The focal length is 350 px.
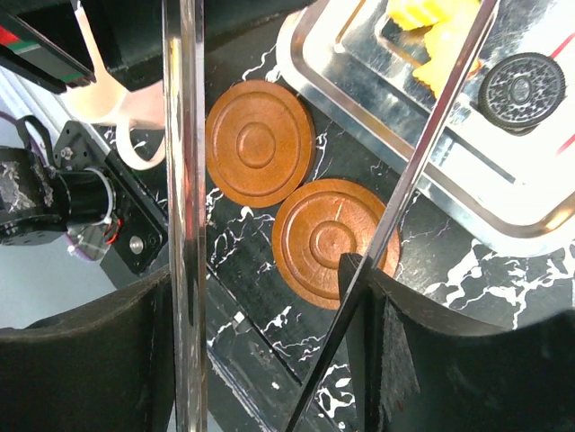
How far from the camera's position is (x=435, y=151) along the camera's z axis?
257 mm

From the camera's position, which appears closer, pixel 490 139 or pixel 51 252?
pixel 490 139

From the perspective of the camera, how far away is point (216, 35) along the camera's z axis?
4.54 inches

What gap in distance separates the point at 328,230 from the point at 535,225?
0.145 m

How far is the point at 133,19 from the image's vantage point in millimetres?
114

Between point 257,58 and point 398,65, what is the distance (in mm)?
122

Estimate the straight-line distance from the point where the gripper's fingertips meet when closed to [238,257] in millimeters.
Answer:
200

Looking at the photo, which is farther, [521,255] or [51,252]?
[51,252]

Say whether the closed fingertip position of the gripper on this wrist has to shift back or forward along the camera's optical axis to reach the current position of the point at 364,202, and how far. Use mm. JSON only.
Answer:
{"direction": "forward", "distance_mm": 124}

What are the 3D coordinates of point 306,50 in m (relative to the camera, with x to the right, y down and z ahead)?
(0.015, -0.137, 0.287)

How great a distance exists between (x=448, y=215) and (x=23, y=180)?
0.349 metres

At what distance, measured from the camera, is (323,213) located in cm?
29.1

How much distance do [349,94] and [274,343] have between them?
9.22 inches

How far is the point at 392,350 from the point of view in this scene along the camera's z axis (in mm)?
79

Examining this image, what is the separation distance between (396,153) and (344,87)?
69 millimetres

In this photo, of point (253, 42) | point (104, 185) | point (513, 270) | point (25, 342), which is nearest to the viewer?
point (25, 342)

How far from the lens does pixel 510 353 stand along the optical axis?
0.044m

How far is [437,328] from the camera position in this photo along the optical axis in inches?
2.58

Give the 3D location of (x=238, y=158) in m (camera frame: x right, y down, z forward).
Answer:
(-0.045, -0.054, 0.319)

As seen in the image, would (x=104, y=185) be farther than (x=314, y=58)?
Yes

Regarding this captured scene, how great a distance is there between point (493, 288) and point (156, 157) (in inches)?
11.38

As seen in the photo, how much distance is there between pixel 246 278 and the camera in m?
0.343

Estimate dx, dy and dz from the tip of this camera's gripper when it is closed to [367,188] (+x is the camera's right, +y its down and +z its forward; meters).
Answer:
(0.071, -0.041, 0.132)

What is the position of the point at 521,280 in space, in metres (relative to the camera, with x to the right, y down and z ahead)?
(0.163, 0.042, 0.244)

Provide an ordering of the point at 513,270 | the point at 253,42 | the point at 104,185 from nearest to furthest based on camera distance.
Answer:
the point at 513,270 < the point at 253,42 < the point at 104,185

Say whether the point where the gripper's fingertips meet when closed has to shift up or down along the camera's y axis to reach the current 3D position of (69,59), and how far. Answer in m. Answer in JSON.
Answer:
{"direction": "up", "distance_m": 0.063}

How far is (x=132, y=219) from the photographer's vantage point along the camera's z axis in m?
0.396
